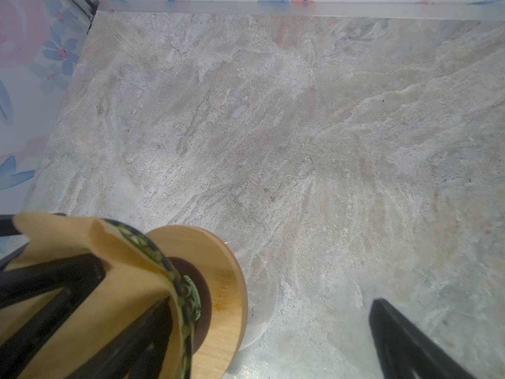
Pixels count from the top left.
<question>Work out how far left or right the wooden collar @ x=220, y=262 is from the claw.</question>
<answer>left by 31 millimetres</answer>
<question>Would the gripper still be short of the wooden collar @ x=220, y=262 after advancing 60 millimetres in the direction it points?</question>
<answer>no</answer>
